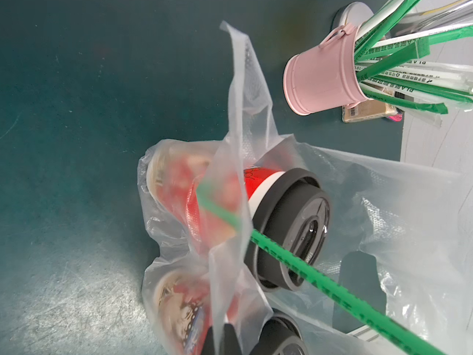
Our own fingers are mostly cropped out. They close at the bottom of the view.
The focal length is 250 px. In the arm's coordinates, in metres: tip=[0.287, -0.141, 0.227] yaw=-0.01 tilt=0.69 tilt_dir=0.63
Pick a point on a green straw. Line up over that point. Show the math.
Green straw: pixel (417, 49)
Spot straight below the gripper: (113, 240)
Gap right in the picture ~ 0.300 m
Gap up in the picture ~ 0.198 m
Picture right, in the arm's axes = (cos(yaw), sin(yaw)) = (cos(-0.01), sin(-0.01)) = (1.000, -0.010)
Picture up, in the arm's axes = (-sin(yaw), cos(yaw)) = (0.010, 1.000)
Move = gap right * picture right + gap up * picture up = 0.300 * (1.000, -0.010) + 0.198 * (0.010, 1.000) = (0.302, 0.195) m
Goal = tip + move = (0.287, -0.141) + (0.302, 0.195) = (0.589, 0.054) m
Length of the move = sqrt(0.302**2 + 0.195**2) = 0.359 m
Lined up before the move (within 0.02 m)? 0.359 >= 0.02, so no
